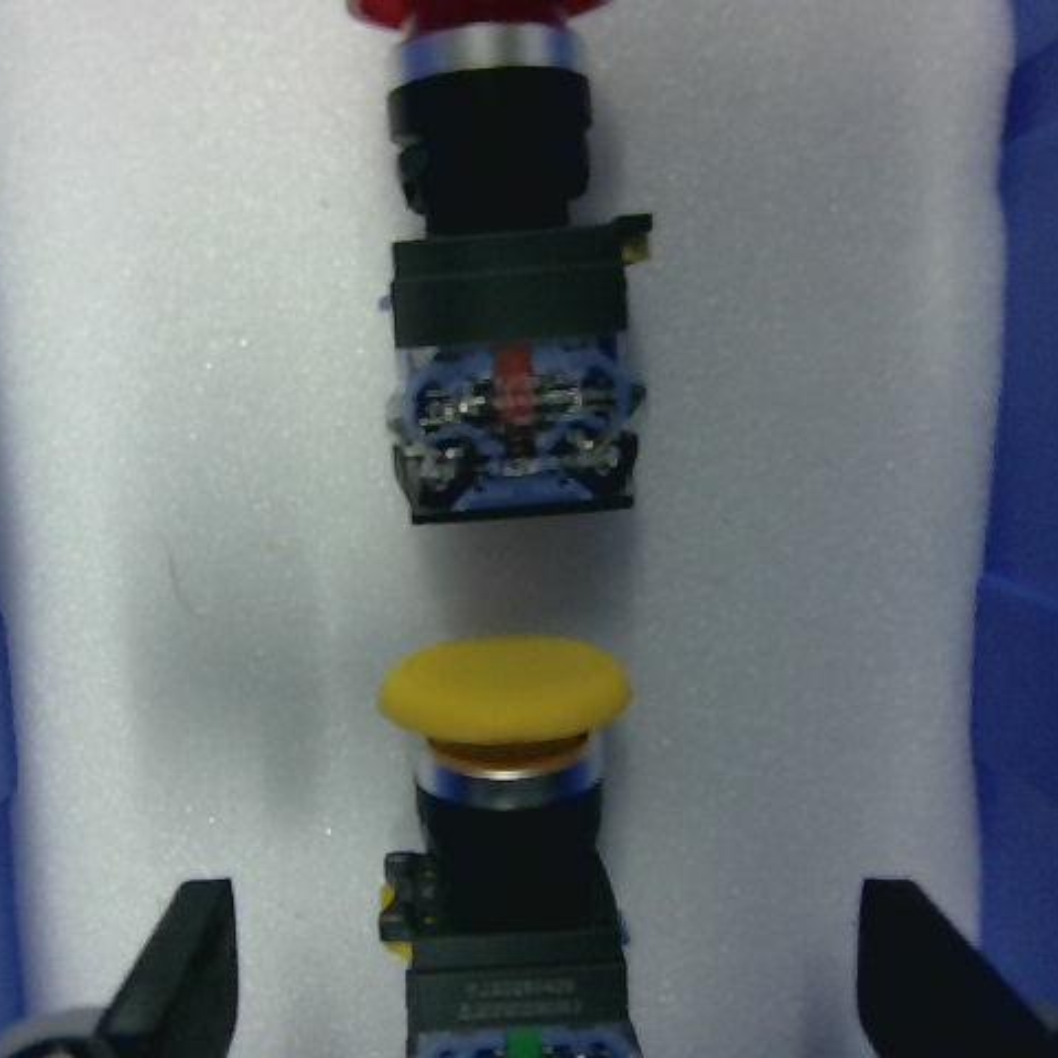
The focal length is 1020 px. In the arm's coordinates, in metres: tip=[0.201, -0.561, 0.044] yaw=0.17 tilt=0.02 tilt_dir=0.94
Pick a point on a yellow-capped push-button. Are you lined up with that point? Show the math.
Yellow-capped push-button: pixel (499, 688)
Going straight down, the gripper lands at: (556, 899)
Gap right in the picture ≈ -0.009 m
Gap up in the picture ≈ 0.035 m
Picture right, in the arm's axes = (cos(yaw), sin(yaw)) = (cos(0.17), sin(0.17)) = (0.986, 0.169)
Picture up, in the arm's axes = (-sin(yaw), cos(yaw)) = (-0.169, 0.986)
Move = gap right * picture right + gap up * picture up = -0.009 * (0.986, 0.169) + 0.035 * (-0.169, 0.986) = (-0.015, 0.033) m
Target = tip + move = (0.201, -0.561) + (-0.015, 0.033) = (0.186, -0.528) m
Distance to move = sqrt((-0.015)^2 + 0.033^2) = 0.036 m
Lined up (within 0.02 m)? 0.036 >= 0.02, so no
